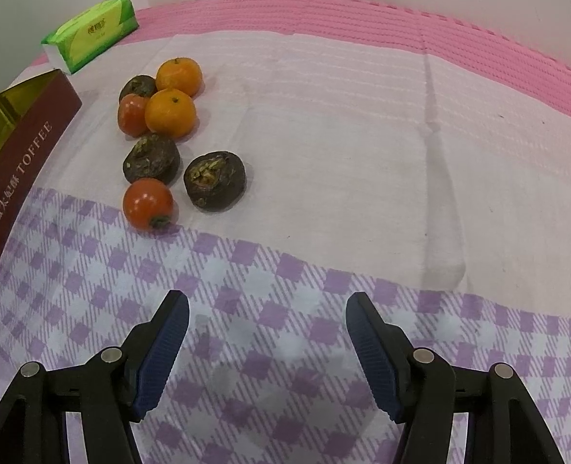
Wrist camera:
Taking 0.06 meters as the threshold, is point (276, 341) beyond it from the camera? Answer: Yep.
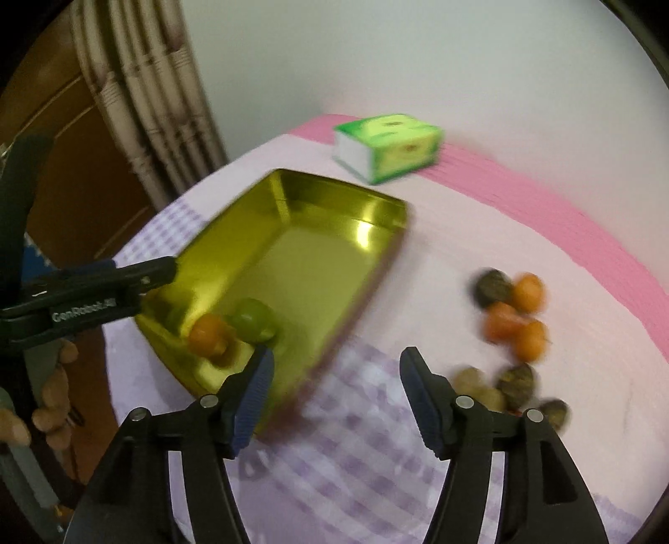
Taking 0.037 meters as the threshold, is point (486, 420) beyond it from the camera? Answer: Yep.
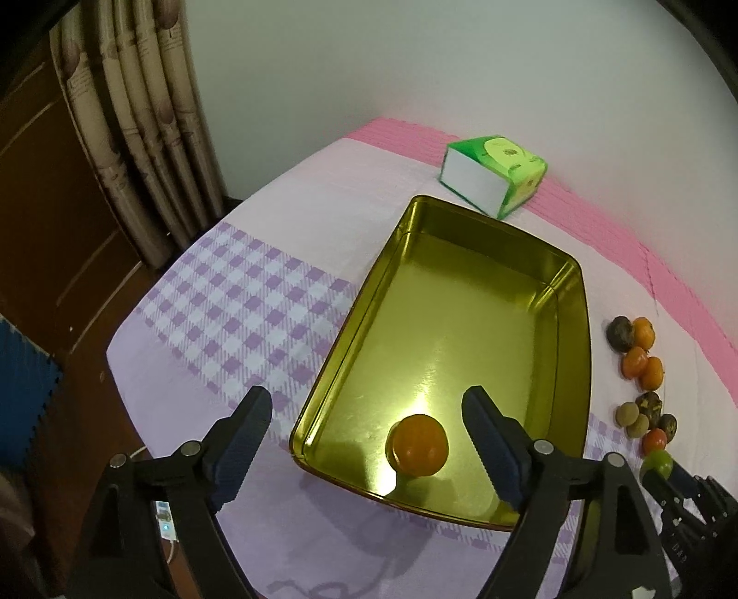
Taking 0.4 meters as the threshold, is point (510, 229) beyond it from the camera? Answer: Nope.
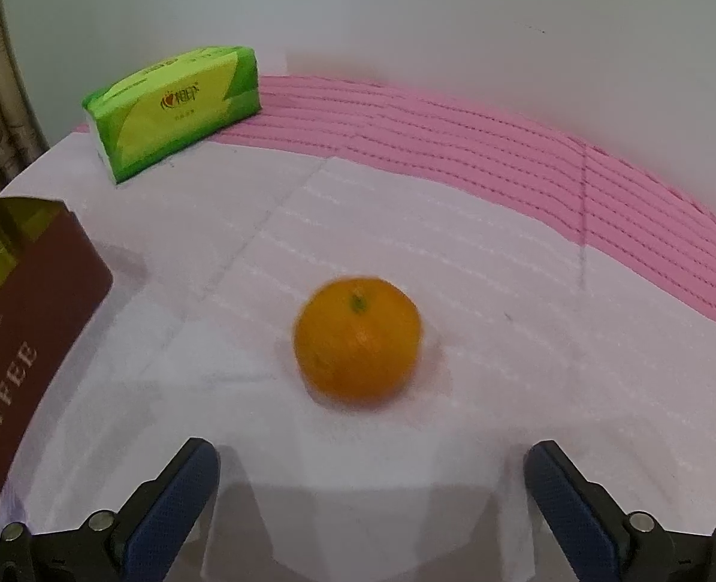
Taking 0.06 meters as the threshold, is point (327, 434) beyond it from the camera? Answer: Yep.
